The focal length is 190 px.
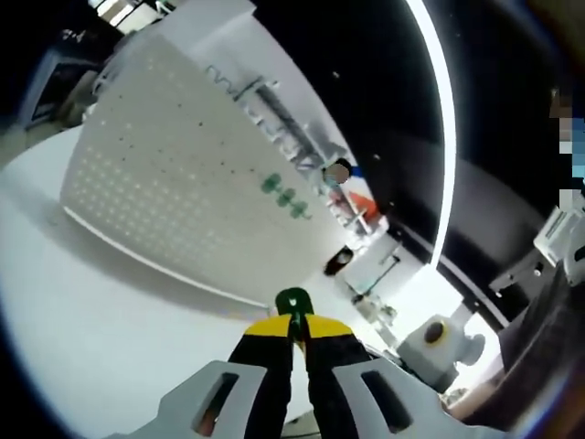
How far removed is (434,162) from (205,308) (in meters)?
2.94

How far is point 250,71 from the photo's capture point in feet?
6.66

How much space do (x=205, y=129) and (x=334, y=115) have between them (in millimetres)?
3209

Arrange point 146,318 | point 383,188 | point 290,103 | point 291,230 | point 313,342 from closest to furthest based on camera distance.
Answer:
point 313,342, point 146,318, point 291,230, point 290,103, point 383,188

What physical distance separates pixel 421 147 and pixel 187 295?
2.88m

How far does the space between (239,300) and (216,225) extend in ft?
0.91

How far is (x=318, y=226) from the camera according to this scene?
0.51 meters

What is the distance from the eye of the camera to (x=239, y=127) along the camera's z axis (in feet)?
0.96

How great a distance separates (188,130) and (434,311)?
5.79 meters

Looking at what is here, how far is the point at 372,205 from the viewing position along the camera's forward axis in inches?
184.63

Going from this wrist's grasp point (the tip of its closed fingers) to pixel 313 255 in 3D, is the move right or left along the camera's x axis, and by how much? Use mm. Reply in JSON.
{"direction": "right", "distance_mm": 57}

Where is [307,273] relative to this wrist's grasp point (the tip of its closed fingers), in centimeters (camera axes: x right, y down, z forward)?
(4.3, 11.0, 49.1)

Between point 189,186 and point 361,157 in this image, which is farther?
point 361,157

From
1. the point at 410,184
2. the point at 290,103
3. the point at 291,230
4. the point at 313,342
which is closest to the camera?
the point at 313,342

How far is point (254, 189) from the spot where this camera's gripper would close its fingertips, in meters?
0.28

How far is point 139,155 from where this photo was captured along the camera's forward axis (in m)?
0.23

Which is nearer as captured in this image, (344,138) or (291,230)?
(291,230)

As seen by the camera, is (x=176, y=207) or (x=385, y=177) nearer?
(x=176, y=207)

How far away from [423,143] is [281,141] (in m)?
1.88

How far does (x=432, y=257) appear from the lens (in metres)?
3.92

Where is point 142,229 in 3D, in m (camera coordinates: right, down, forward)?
(-0.302, 0.011, 0.297)

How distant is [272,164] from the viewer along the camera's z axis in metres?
0.36

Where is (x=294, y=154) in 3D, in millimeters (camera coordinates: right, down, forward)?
(-2, -943, 2532)

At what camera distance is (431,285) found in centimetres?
416.6

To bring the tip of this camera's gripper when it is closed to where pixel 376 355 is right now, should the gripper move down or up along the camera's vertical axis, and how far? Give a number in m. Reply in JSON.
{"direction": "down", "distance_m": 0.067}

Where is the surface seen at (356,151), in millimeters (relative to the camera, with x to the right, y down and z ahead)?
(1184, -1376, 3404)

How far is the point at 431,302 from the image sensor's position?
3.95 meters
